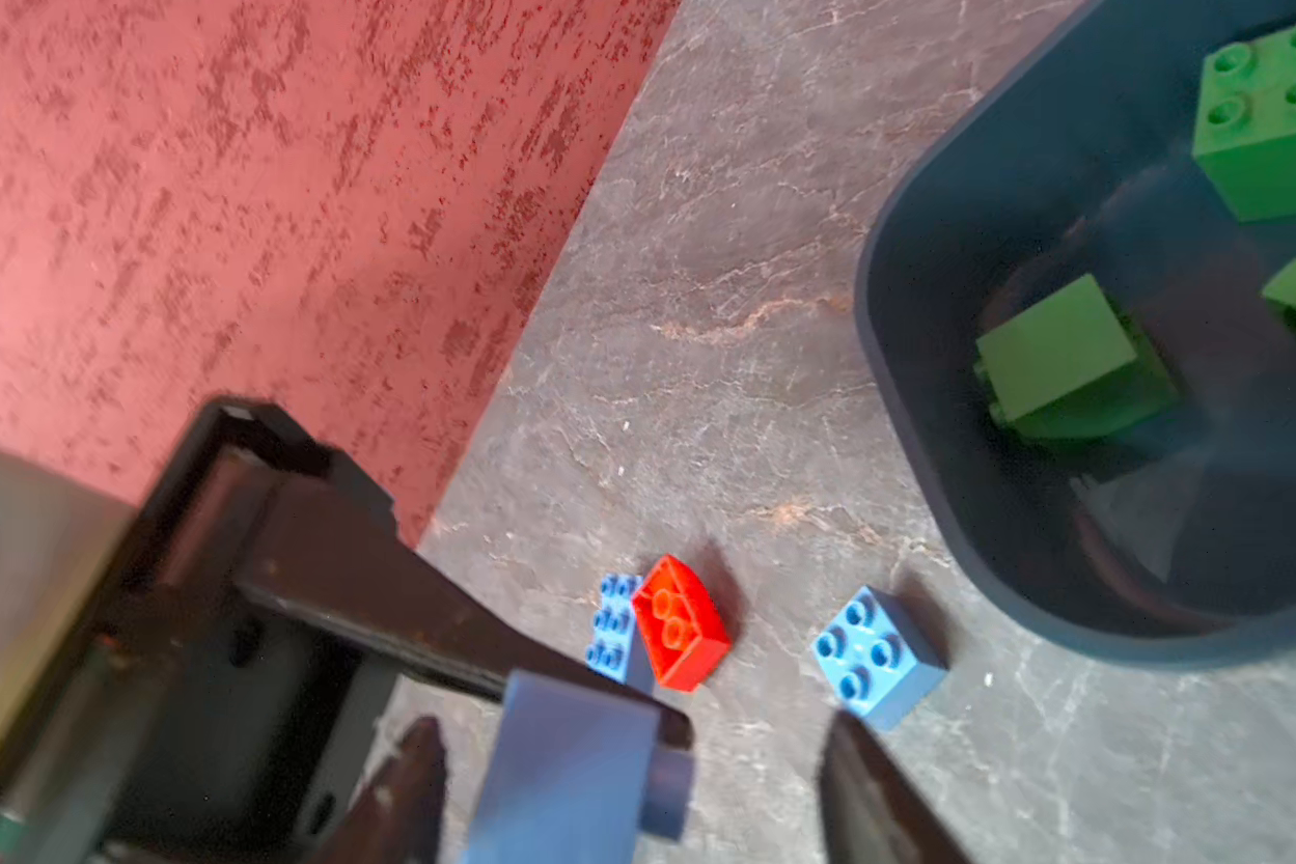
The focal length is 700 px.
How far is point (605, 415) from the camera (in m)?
0.483
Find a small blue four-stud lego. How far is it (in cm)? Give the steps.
Pixel: (880, 665)
Opposite edges: (838, 697), (911, 624)
Apparent size = sqrt((911 - 838)**2 + (697 - 624)**2) = 103 px
True size ~ 3.5 cm
Depth = focal length * true size / apparent size = 700 * 3.5 / 103 = 23.8 cm
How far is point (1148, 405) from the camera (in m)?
0.211
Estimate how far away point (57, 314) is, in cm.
55.1
